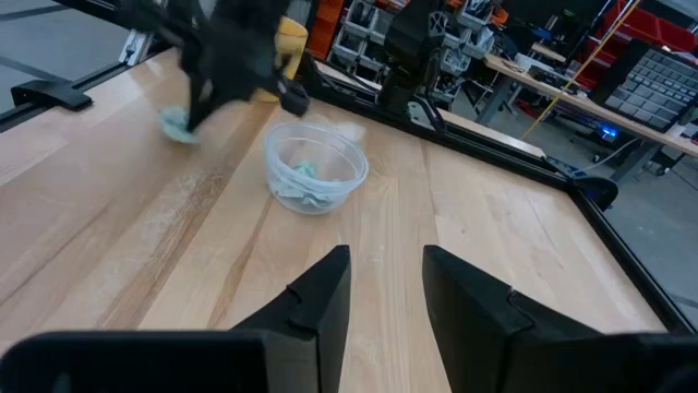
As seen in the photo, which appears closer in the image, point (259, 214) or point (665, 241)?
point (259, 214)

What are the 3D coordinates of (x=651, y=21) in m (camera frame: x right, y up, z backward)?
(2.875, 1.701, -3.335)

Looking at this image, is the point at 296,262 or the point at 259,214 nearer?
the point at 296,262

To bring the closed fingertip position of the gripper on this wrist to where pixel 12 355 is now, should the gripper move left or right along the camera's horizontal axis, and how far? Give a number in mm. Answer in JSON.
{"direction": "left", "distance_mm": 44}

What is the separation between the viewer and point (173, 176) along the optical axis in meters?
0.33

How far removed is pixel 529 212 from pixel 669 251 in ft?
10.14

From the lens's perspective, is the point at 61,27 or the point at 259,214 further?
the point at 61,27

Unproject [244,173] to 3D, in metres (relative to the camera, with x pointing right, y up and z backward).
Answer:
(-0.112, 0.027, -0.369)

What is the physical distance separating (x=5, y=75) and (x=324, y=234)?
6.785 feet

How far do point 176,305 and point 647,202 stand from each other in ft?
14.45

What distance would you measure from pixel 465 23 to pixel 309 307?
2097 mm

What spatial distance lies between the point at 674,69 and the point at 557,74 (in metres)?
0.60

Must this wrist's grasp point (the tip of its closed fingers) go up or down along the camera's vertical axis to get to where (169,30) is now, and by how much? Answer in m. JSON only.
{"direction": "up", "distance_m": 0.161}

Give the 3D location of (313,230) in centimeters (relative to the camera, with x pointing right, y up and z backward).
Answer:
(-3.6, -3.0, -33.9)

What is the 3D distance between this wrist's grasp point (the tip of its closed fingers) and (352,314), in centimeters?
18.8

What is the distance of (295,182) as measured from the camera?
328 millimetres

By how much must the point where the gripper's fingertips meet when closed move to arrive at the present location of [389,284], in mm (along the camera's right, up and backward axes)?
(25, -59, -212)

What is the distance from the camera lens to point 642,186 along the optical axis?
376.7 centimetres

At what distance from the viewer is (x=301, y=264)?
0.30m

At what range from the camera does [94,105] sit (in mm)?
368

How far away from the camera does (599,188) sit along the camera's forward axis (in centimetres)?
63.4

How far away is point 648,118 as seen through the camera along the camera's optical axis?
2162mm

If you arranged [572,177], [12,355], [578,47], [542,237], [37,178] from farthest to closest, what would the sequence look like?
1. [578,47]
2. [572,177]
3. [542,237]
4. [37,178]
5. [12,355]

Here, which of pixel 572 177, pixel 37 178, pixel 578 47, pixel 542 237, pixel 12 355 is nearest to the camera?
pixel 12 355

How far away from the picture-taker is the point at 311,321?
61mm

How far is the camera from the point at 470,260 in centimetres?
39.0

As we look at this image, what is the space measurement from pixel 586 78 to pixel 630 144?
33.83 inches
